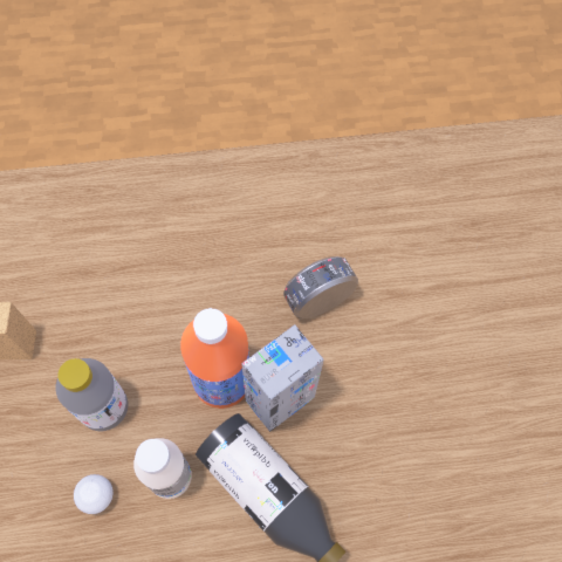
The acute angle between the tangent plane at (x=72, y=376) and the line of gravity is 90°.
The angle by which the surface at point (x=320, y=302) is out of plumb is 0°.
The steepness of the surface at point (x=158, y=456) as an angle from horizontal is 0°.
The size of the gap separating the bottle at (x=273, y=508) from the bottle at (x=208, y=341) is 2 cm.
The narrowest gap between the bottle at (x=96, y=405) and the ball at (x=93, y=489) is 5 cm.
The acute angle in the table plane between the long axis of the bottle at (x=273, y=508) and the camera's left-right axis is 46°.
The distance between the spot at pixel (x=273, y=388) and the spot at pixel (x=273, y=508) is 13 cm.
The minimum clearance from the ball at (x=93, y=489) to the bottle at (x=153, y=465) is 4 cm.
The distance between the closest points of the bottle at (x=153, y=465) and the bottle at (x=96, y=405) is 6 cm.
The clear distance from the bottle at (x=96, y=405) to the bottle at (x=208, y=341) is 8 cm.
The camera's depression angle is 66°.
